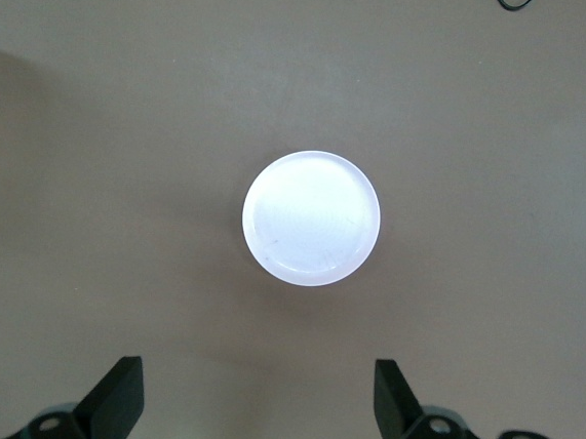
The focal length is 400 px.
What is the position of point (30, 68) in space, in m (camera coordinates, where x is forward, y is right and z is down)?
(0.513, -0.344, -0.198)

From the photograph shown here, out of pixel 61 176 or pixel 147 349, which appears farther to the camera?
pixel 147 349

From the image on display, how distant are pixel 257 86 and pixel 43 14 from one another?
286mm

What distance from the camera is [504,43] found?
1.680ft

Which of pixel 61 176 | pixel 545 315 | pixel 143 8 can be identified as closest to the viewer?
pixel 143 8

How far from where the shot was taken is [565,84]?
1.710ft

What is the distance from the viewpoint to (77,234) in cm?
55.2

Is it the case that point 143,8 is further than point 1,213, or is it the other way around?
point 1,213

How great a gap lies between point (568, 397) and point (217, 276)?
22.08 inches

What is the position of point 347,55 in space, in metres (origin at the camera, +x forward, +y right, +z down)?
(0.514, 0.070, -0.211)

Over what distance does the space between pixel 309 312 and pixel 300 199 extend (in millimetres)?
166

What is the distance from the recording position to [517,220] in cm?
55.3

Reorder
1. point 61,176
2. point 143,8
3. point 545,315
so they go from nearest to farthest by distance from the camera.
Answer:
point 143,8, point 61,176, point 545,315

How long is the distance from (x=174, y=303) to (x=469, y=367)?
447 mm

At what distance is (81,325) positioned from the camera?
1.891ft

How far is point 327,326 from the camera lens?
58.0 cm

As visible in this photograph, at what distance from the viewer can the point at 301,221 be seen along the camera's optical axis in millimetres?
548

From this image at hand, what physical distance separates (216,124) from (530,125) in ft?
1.37

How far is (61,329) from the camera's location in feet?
1.90

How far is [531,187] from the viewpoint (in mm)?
545

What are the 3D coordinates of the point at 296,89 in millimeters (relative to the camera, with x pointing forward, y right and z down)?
(521, 4, -170)

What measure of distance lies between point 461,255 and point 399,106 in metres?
0.23

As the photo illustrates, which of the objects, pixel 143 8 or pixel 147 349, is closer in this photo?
pixel 143 8
